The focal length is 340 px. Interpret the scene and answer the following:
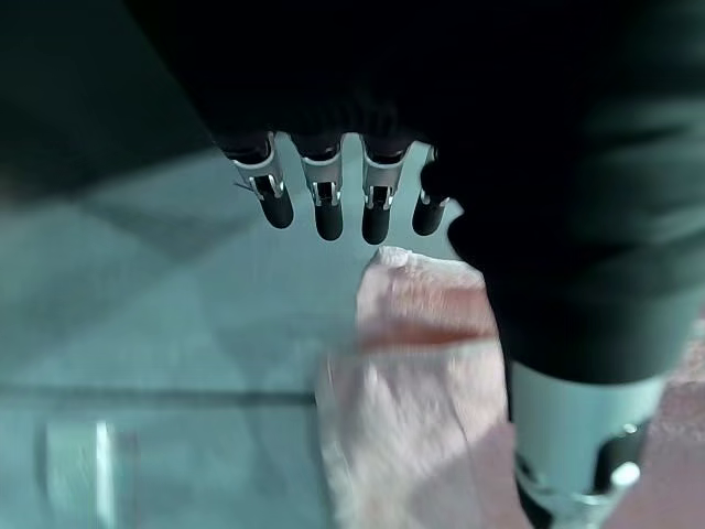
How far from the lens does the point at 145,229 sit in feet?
1.24

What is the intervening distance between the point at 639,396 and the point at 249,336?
12.12 inches

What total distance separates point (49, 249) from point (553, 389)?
0.56 metres

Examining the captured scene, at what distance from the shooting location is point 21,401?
1.371 feet

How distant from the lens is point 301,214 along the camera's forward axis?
316 mm

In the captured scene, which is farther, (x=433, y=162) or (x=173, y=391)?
(x=173, y=391)

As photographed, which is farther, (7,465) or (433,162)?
(7,465)

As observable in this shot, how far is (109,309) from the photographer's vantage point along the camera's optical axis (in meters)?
0.39

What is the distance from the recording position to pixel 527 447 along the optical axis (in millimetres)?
89

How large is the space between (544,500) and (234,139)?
138 mm

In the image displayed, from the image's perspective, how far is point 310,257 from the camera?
1.025 ft

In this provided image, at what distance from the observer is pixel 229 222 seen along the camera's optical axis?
34.2cm

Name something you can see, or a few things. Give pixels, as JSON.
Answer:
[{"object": "towel", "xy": [408, 365]}]

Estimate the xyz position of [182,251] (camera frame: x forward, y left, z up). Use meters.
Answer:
(0.360, 0.184, 0.035)

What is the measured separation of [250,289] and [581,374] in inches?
11.88

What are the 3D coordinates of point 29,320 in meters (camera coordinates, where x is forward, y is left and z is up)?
(0.427, 0.408, -0.042)

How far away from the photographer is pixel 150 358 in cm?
36.2
